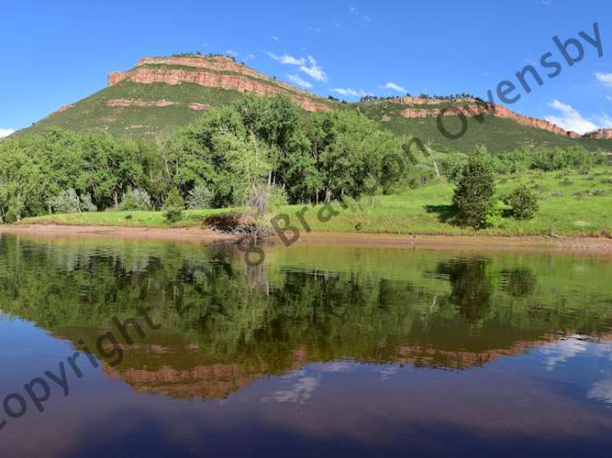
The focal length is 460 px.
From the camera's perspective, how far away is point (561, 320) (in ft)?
58.4

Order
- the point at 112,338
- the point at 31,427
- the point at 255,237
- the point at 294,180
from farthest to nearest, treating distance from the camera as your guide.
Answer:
the point at 294,180, the point at 255,237, the point at 112,338, the point at 31,427

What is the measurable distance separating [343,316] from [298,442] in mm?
9495

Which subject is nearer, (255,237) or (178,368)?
(178,368)

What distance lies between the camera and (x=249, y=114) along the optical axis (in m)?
73.7

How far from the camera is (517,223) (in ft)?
180

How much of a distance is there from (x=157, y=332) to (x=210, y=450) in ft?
25.2

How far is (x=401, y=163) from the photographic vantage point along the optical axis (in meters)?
79.6

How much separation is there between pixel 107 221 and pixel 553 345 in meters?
65.4

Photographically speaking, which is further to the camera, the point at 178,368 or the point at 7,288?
the point at 7,288

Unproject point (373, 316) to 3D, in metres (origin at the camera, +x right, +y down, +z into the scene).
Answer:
(2.55, 3.30, 17.27)

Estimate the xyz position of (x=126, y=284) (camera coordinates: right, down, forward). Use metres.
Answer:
(-9.05, 2.79, 22.75)

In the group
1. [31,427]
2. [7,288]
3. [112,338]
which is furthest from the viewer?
[7,288]

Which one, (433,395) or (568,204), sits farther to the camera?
(568,204)

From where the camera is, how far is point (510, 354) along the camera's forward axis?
1340 centimetres

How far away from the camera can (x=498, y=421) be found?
9.05 m

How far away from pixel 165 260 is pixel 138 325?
62.8ft

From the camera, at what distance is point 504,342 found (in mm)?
14652

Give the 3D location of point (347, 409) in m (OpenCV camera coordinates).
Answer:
(0.84, 3.70, 9.34)

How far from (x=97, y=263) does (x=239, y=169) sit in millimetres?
27239

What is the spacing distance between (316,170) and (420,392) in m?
61.8

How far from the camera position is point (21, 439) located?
783 centimetres

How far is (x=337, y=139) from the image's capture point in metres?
68.8
